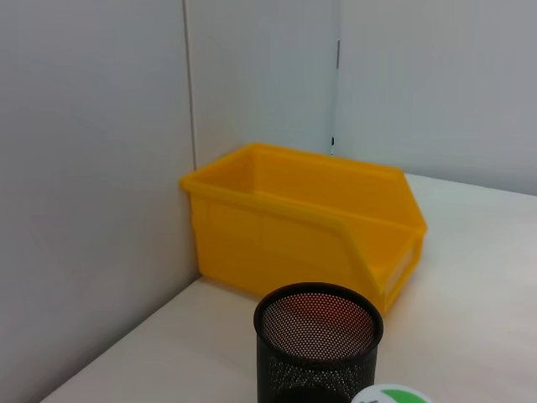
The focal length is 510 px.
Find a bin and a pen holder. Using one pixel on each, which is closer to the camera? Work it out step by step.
Bin: at (303, 226), depth ≈ 45.5 cm
Pen holder: at (317, 336), depth ≈ 37.9 cm
Comparison: 37.9 < 45.5
Closer to the camera: pen holder
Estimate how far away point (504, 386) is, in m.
0.415
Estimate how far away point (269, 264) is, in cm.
49.8
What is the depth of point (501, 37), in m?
0.731
